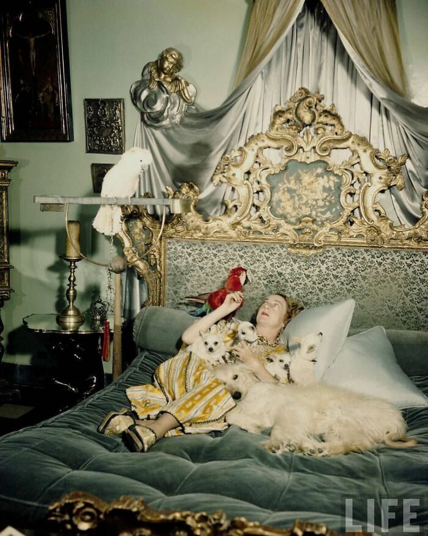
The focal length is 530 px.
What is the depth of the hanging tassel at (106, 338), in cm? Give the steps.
Edges: (106, 319), (106, 361)
Actual size ≈ 24.4 cm
Size in the image = 361 - 319 = 42 px
Depth = focal length · actual size / size in the image = 530 · 24.4 / 42 = 307.9 cm
